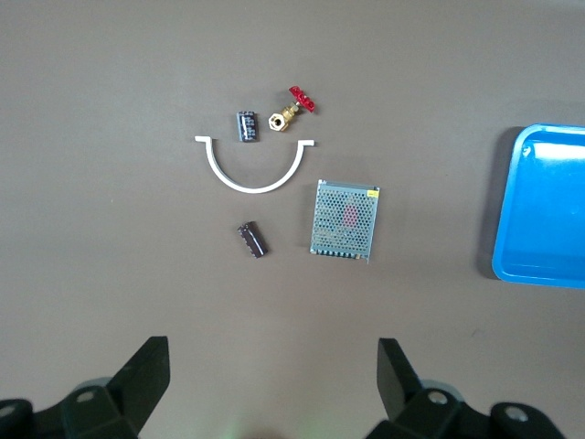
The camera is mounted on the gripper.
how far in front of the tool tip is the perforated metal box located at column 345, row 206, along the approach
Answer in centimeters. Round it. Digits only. 43
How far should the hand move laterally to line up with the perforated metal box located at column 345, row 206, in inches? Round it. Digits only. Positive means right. +4
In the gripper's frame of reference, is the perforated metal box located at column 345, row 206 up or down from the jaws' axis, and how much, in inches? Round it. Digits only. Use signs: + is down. -2
